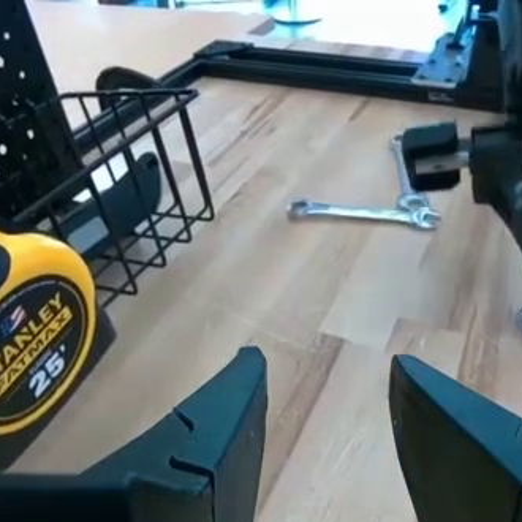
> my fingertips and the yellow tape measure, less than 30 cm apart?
yes
